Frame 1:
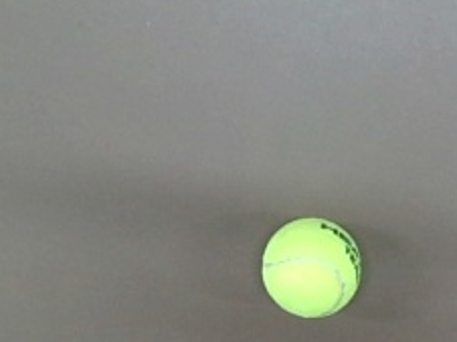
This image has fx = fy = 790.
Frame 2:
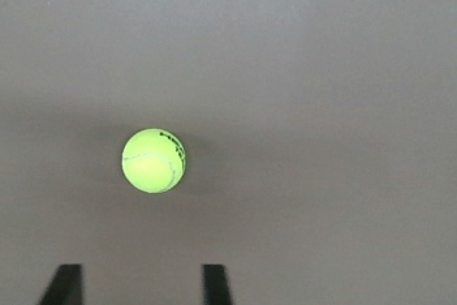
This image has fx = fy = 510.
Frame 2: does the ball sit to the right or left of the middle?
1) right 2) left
2
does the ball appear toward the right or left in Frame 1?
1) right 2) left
1
